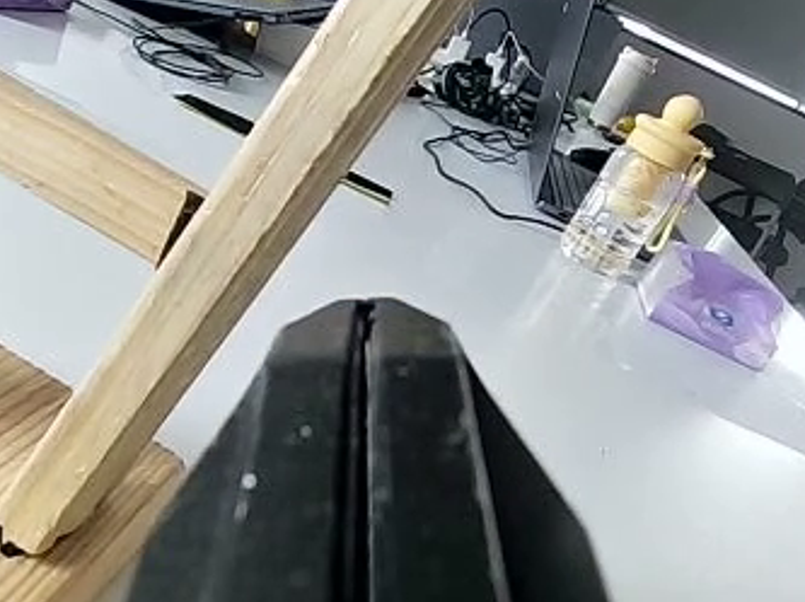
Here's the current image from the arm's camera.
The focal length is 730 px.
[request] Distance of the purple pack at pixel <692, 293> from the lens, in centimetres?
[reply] ~69.3 cm
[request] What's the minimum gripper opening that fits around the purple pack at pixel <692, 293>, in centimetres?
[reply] ~8.0 cm
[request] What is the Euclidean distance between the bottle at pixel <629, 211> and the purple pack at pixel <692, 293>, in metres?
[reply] ~0.103 m
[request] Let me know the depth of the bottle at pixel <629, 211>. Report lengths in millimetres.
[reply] ~738 mm
